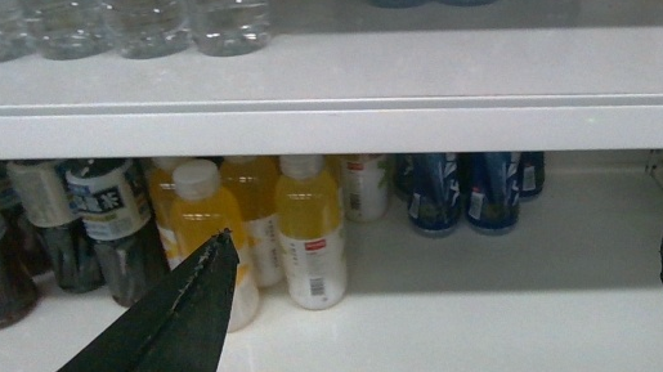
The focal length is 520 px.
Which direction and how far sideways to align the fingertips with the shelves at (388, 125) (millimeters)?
Left: 14 mm

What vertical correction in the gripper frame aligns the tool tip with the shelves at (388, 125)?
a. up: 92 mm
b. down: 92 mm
b.

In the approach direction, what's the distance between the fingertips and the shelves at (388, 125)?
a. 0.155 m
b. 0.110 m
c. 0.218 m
c.

